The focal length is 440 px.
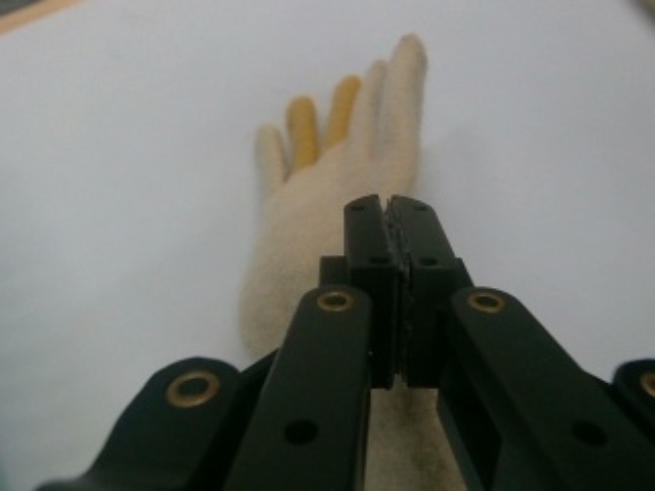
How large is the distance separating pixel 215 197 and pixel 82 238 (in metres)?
0.066

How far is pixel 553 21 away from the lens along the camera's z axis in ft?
0.878

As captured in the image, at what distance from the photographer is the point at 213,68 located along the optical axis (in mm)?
260

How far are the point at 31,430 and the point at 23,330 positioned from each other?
44 mm

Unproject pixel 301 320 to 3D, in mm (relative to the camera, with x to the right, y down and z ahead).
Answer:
(-4, 13, 77)

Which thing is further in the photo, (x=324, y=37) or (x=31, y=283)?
(x=324, y=37)

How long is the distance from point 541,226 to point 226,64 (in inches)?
7.75

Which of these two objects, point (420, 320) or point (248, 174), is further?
point (248, 174)

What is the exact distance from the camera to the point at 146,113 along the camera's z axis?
24.9 cm

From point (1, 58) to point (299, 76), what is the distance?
0.568 ft

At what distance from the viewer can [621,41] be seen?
259 millimetres

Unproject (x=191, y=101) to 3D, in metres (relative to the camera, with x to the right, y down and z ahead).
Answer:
(-0.075, -0.081, 0.251)

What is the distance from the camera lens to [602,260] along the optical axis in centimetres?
20.8

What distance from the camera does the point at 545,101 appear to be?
245 millimetres

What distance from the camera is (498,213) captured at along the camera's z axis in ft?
0.721

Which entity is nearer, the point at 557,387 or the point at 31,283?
the point at 557,387

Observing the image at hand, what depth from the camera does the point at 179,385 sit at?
0.215 feet

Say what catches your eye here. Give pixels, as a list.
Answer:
- cream glove [332, 205]
